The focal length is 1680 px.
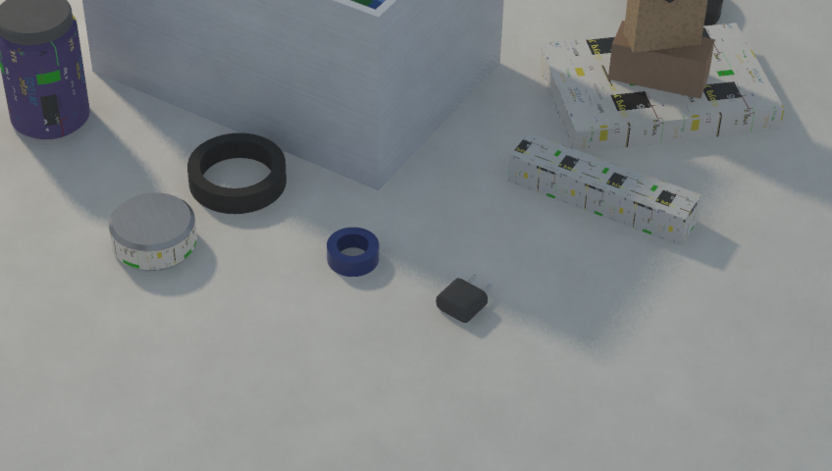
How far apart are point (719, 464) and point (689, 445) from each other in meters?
0.032

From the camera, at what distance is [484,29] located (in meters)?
1.835

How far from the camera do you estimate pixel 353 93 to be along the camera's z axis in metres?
1.679

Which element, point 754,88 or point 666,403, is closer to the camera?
point 666,403

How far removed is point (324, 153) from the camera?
1.758 m

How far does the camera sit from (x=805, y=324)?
5.296ft

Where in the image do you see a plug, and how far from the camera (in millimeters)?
(462,299), 1603 millimeters

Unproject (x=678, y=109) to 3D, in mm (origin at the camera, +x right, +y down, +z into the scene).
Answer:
(283, -136, 1807)

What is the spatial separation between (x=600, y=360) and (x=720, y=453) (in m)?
0.148

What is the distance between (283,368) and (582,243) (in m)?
0.340

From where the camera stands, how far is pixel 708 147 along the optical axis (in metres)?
1.807

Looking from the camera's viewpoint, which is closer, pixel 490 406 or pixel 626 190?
pixel 490 406

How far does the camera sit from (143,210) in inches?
65.61

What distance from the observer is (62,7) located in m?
1.737

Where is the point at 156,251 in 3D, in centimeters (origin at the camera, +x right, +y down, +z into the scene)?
(-25.2, 1.6, 163.2)

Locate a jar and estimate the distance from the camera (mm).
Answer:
(42, 68), 1728 mm

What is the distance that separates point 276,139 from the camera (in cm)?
178.7

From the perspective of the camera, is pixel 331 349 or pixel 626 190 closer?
pixel 331 349

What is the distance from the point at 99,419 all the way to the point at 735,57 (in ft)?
2.702
